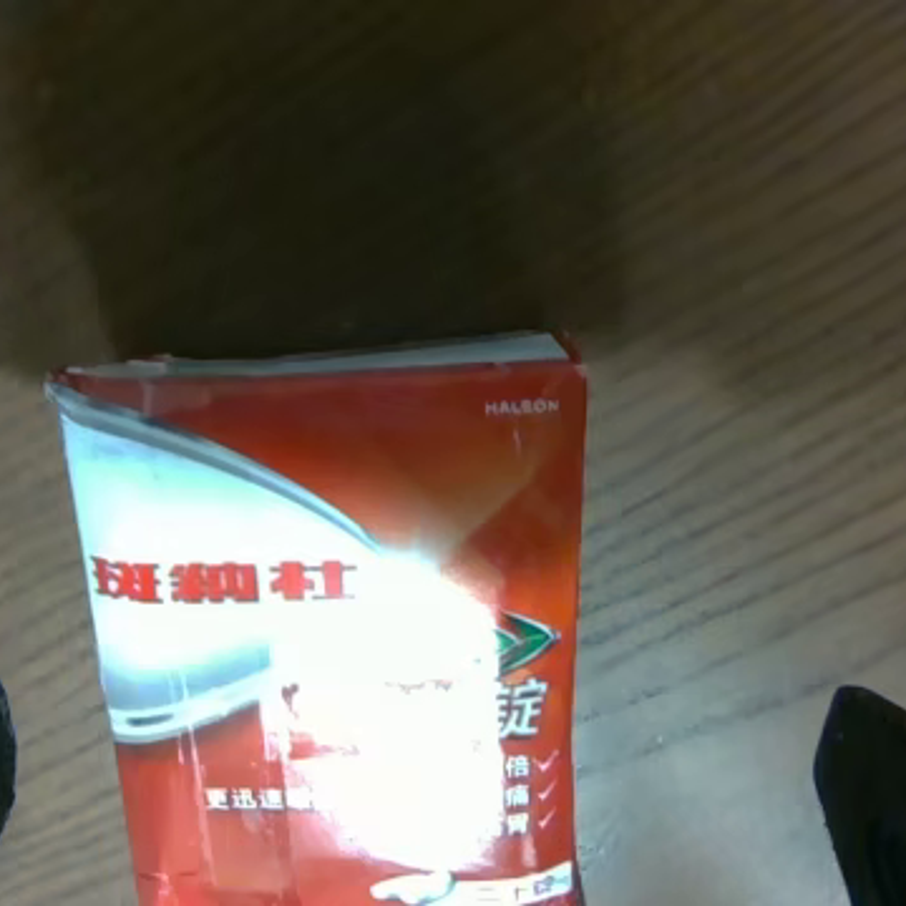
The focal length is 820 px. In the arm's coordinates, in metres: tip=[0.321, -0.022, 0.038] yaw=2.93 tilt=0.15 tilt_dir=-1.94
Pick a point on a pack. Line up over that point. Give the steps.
Pack: pixel (328, 499)
Where the gripper would land: (409, 670)
Gap right in the image ~ -0.010 m
Gap up in the image ~ 0.024 m
Image right, in the arm's axes = (cos(yaw), sin(yaw)) = (cos(2.93), sin(2.93)) = (-0.978, 0.210)
Image up, in the arm's axes = (-sin(yaw), cos(yaw)) = (-0.210, -0.978)
Move = gap right * image right + gap up * image up = -0.010 * (-0.978, 0.210) + 0.024 * (-0.210, -0.978) = (0.005, -0.026) m
New position = tip + move = (0.321, -0.022) + (0.005, -0.026) = (0.326, -0.048) m
Length of the move = sqrt(0.005**2 + (-0.026)**2) = 0.026 m
Already lined up (within 0.02 m)? 0.026 >= 0.02, so no
